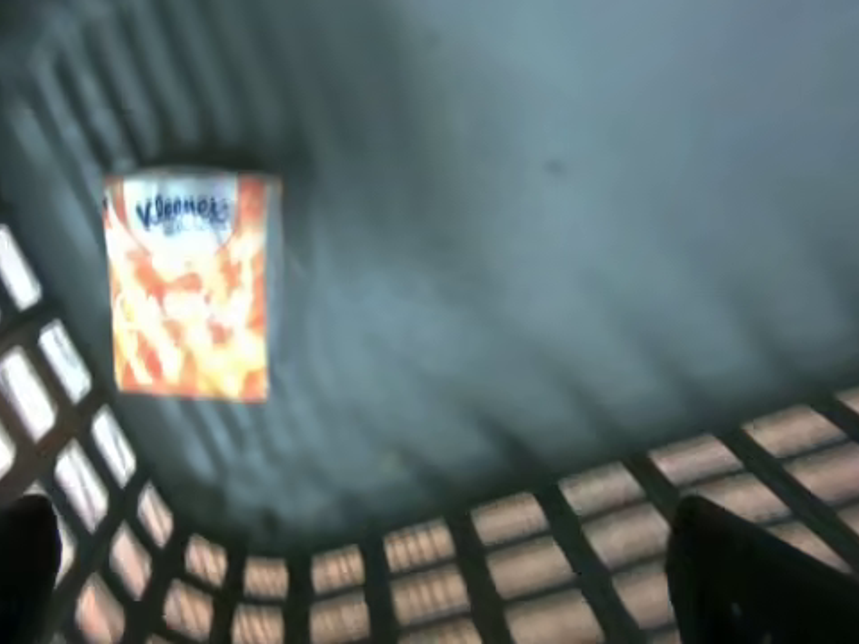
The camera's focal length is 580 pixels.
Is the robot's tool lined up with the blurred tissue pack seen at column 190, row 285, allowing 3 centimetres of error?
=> no
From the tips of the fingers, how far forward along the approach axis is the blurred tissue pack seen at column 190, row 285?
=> about 10.3 centimetres
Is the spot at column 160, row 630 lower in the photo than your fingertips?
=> yes
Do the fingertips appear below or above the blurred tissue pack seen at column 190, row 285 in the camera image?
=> below
